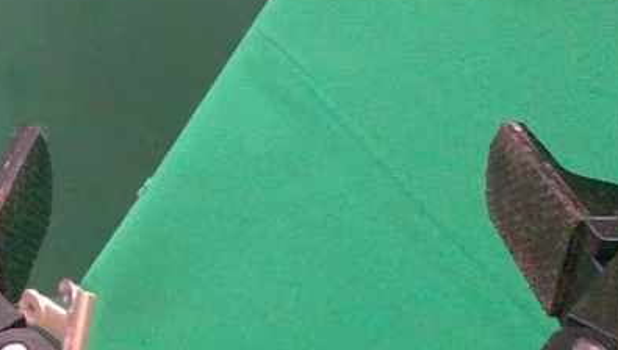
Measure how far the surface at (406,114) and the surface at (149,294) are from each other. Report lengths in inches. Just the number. 5.9
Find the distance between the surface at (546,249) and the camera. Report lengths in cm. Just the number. 13.9
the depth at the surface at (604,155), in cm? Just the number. 22.5
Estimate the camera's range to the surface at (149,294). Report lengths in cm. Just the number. 31.2
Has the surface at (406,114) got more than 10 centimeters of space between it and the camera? Yep.
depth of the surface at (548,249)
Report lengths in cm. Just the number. 13.8
